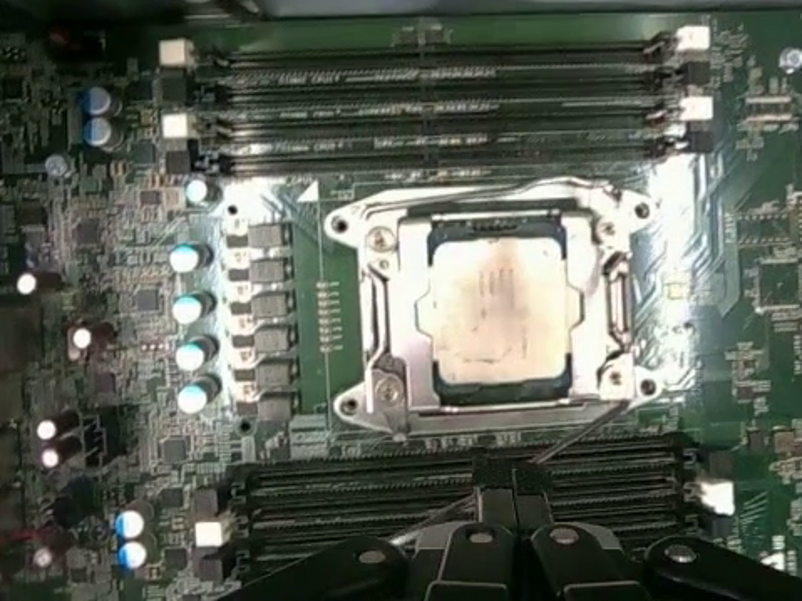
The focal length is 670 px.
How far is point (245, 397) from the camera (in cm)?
20.3
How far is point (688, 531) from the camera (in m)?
0.204
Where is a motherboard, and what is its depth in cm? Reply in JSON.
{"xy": [277, 270], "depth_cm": 19.7}
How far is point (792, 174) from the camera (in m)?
0.216
